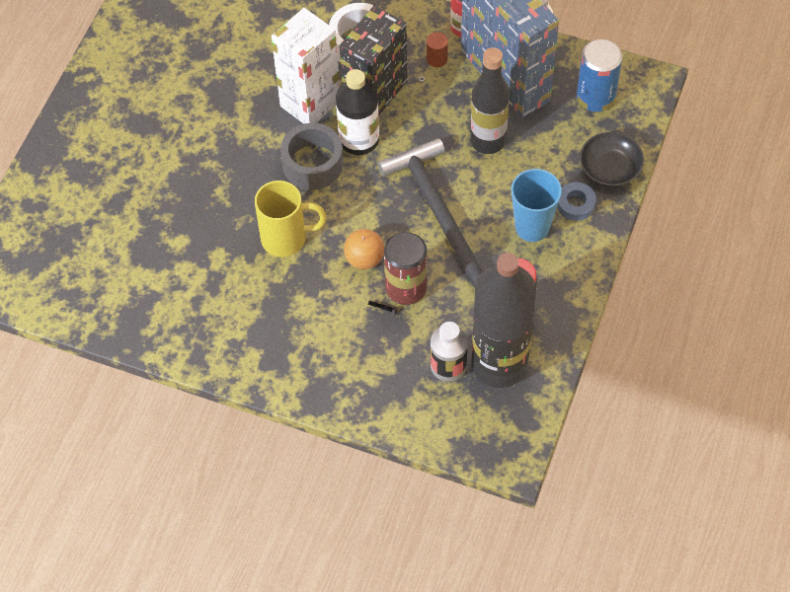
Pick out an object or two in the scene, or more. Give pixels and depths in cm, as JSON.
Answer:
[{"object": "box", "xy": [518, 44], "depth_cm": 272.0}]

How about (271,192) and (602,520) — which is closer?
(271,192)

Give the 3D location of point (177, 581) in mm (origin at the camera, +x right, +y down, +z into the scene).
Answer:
(-432, 568, 3376)

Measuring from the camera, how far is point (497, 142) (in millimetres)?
2809

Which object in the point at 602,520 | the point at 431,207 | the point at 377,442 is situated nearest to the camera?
the point at 377,442

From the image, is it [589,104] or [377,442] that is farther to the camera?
[589,104]

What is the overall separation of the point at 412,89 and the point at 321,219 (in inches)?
13.19

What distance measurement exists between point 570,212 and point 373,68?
39.4cm

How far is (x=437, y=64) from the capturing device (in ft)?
9.564

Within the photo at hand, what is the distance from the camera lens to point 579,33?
402.0 centimetres

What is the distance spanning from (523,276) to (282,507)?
120.8 centimetres

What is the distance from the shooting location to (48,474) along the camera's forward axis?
3493 mm

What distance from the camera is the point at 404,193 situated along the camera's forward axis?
2.798 m

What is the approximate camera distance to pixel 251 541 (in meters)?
3.415

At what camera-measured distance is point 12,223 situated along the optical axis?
2.783 meters

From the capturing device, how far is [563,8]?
13.310 feet

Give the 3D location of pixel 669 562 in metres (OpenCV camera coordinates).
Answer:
(0.545, 0.531, 3.378)

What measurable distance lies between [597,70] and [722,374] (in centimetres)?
103.4
